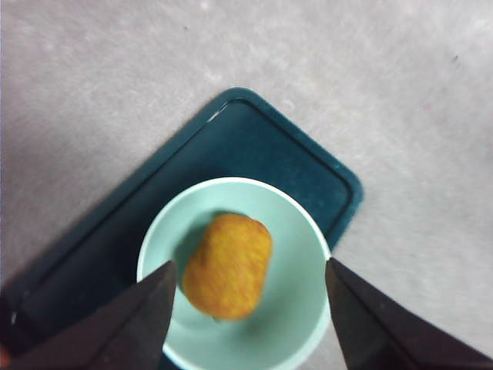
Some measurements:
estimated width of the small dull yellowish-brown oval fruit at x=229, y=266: 52 millimetres
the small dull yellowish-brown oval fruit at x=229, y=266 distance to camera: 224 millimetres
